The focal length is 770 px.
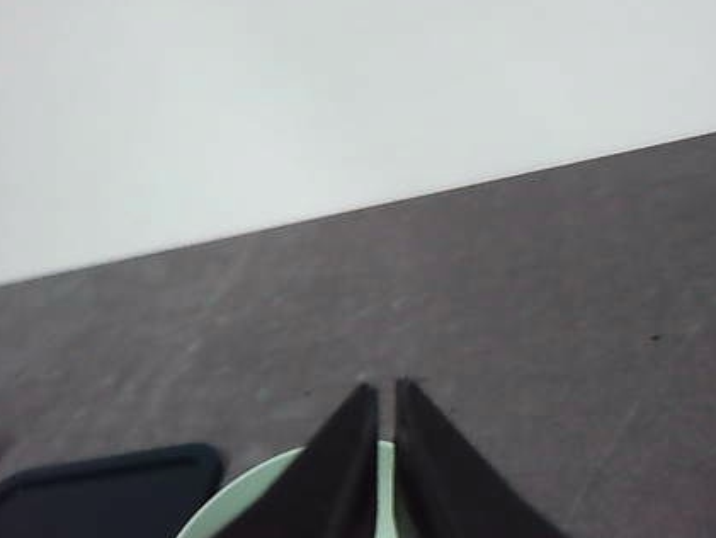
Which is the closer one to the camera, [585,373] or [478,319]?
[585,373]

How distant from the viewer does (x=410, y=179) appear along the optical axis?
0.74m

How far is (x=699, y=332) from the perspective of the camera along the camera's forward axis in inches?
18.07

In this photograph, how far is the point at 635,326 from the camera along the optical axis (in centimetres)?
48.3

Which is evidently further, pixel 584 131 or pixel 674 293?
pixel 584 131

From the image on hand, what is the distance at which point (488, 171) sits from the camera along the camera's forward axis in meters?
0.73

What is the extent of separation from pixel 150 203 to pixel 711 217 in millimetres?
522

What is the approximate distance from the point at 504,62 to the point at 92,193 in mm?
427

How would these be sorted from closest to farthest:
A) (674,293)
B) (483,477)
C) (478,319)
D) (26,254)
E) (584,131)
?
(483,477)
(674,293)
(478,319)
(584,131)
(26,254)

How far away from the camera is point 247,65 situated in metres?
0.70

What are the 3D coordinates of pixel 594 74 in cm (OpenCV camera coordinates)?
(21.0, -17.3, 66.9)

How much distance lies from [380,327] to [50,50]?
414mm

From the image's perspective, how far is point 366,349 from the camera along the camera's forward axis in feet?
1.78

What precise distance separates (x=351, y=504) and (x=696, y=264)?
1.608 ft

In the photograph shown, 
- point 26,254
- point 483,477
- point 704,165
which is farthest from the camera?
point 26,254

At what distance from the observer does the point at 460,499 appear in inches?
3.45

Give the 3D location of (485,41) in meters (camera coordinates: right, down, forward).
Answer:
(0.112, -0.200, 0.664)

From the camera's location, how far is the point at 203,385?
22.15 inches

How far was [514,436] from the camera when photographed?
0.43 metres

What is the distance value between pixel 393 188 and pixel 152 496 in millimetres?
382

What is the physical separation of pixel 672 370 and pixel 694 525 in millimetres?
110

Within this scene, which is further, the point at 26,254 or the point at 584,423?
the point at 26,254

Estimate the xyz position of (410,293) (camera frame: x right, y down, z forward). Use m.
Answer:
(0.041, 0.019, 0.593)
